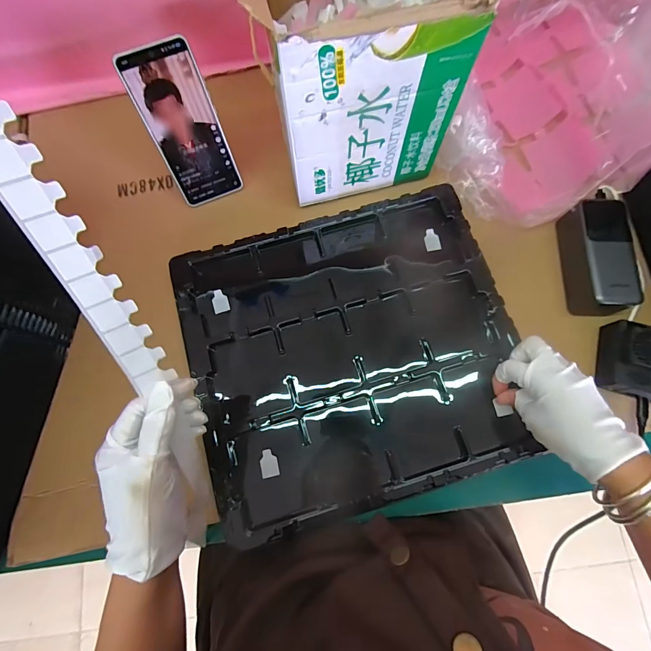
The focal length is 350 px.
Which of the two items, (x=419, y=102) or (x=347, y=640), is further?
(x=419, y=102)

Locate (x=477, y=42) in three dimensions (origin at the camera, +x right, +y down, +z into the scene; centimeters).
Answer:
(13.0, -24.3, 30.3)

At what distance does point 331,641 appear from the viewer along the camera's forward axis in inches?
9.17

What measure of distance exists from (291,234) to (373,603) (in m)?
0.37

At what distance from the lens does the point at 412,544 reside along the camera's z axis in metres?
0.28

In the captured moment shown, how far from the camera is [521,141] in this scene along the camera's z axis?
48.5 centimetres

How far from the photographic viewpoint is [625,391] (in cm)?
39.7

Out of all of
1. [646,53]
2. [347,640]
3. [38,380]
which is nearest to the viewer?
[347,640]

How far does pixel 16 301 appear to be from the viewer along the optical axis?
1.147ft

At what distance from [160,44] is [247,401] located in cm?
42.5

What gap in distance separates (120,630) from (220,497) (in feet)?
0.41

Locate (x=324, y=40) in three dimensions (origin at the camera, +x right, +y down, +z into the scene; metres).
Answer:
(-0.001, -0.220, 0.272)

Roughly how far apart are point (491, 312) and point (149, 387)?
369 mm

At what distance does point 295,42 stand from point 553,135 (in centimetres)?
38.4

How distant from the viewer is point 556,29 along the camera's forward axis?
1.691 feet

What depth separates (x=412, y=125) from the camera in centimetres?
38.2

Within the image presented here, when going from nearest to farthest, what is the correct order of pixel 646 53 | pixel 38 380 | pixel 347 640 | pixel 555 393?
pixel 347 640, pixel 555 393, pixel 38 380, pixel 646 53

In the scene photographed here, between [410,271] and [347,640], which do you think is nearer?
[347,640]

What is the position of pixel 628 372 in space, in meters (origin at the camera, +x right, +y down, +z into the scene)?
(0.324, 0.050, 0.375)

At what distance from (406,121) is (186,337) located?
0.34 metres

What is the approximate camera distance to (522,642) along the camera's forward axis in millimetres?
213

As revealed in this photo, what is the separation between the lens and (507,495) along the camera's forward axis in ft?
1.26
